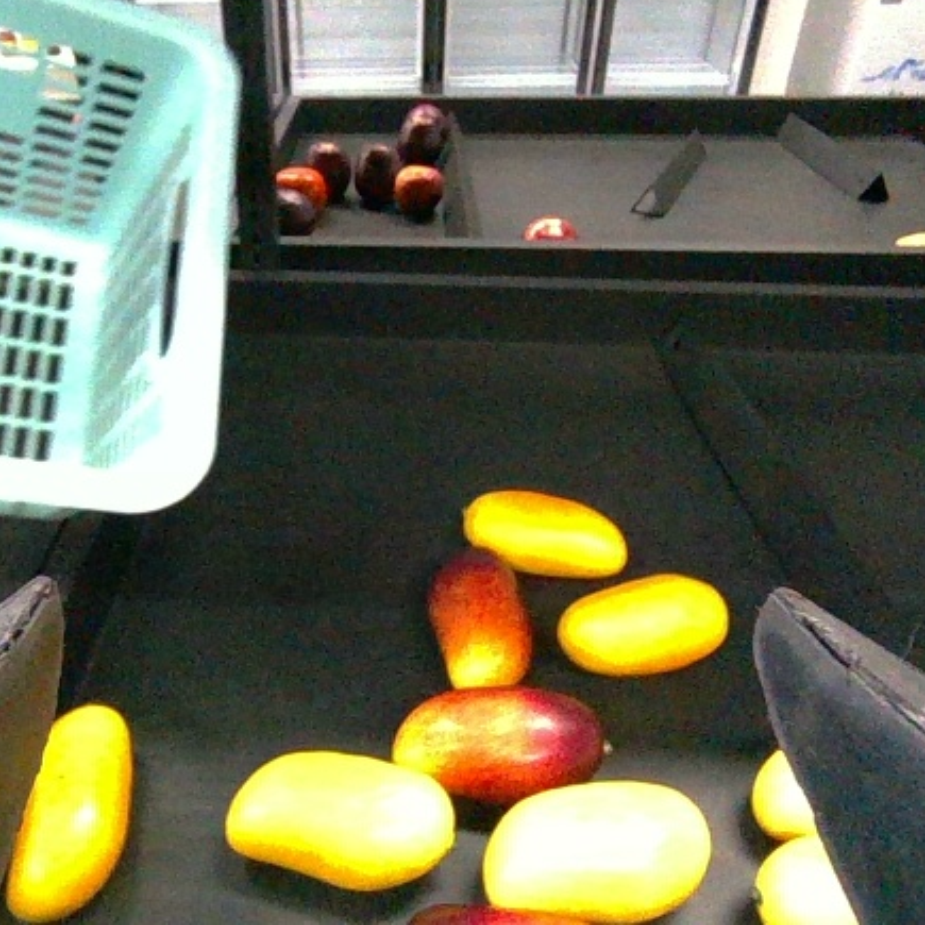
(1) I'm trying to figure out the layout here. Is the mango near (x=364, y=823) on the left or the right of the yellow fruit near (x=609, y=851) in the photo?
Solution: left
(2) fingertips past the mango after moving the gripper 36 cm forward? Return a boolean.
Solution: True
